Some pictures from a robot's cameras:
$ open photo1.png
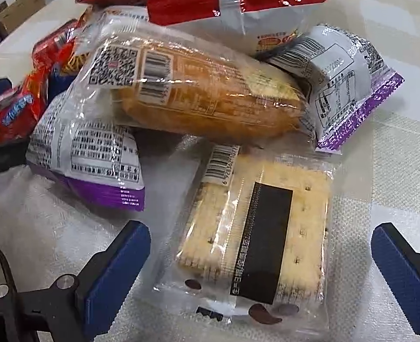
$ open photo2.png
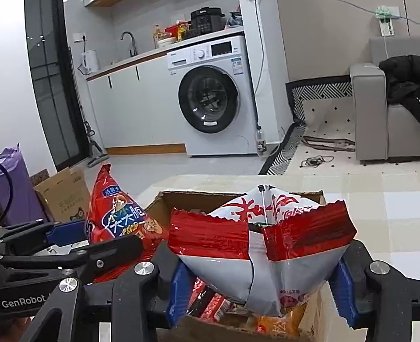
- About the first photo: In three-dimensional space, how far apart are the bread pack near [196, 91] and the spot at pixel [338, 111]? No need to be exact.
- around 84 millimetres
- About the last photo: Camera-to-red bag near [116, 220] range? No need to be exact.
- around 204 millimetres
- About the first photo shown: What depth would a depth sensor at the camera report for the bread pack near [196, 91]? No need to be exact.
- around 117 millimetres
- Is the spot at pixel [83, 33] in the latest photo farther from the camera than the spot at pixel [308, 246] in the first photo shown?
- yes
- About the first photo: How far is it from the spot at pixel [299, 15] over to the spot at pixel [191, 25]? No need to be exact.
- around 61 millimetres
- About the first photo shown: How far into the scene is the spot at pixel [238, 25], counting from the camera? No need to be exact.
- around 126 millimetres
